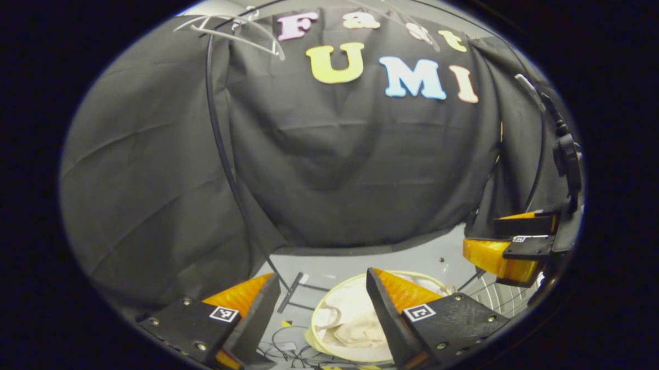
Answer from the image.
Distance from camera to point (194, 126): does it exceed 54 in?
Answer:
no
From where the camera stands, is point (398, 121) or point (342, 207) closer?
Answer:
point (398, 121)
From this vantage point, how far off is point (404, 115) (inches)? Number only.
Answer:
30.7
